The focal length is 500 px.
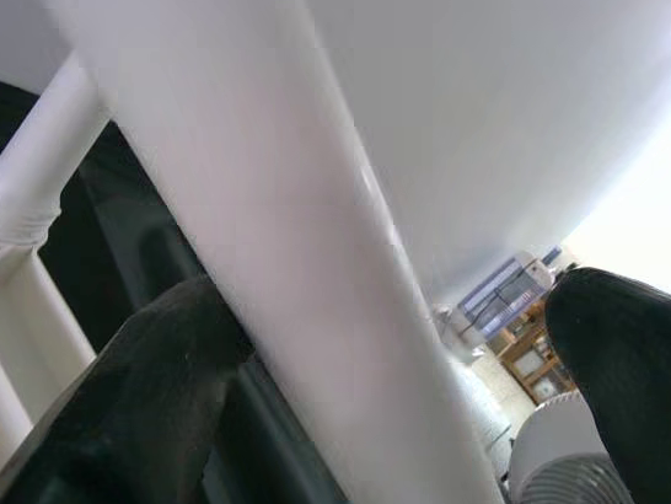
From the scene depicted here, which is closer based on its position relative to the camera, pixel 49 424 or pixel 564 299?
pixel 49 424

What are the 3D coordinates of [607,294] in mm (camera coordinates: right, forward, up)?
(45, 80, -7)

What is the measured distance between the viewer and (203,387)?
69mm

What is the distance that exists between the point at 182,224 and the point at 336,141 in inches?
1.06

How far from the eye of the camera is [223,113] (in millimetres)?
63

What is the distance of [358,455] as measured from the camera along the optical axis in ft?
0.27

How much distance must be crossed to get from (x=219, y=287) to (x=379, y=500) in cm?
4.7

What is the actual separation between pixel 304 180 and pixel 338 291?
16 mm

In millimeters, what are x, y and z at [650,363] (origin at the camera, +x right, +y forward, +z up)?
(44, 67, -16)

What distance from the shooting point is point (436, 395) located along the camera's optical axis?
0.263 ft

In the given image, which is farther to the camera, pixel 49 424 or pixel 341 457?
pixel 341 457

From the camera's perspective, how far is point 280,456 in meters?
0.44

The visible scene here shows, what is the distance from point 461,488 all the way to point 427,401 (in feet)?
0.06

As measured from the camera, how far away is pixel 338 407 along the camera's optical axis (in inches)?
3.10

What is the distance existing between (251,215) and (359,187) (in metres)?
0.01

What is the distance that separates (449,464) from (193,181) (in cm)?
6.2

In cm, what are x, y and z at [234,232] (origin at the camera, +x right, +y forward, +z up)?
(-1.4, 7.0, 0.3)

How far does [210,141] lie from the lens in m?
0.07

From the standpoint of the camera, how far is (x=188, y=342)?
0.227 feet

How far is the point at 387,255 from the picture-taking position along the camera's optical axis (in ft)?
0.24
